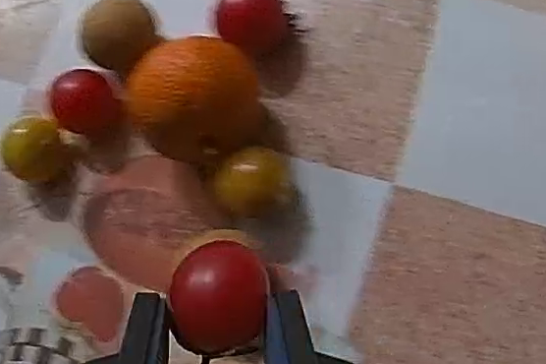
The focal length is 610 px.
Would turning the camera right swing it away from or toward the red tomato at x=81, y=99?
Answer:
away from
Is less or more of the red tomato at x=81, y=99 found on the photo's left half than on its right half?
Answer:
more
